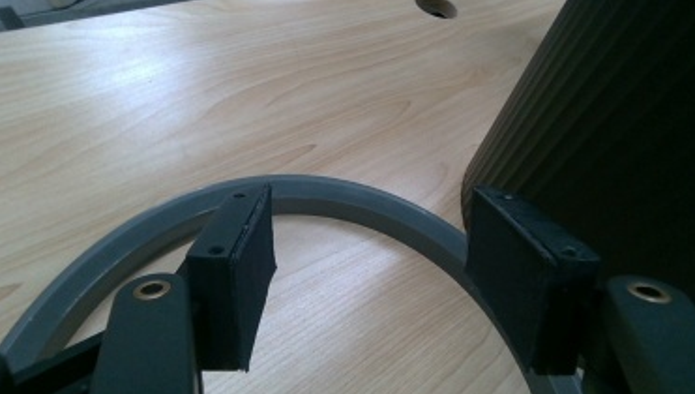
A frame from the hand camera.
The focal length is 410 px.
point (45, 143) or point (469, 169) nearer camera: point (45, 143)
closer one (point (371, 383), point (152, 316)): point (152, 316)
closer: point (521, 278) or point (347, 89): point (521, 278)
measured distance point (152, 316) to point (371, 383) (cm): 15.5
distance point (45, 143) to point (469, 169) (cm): 26.2
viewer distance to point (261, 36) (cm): 33.5
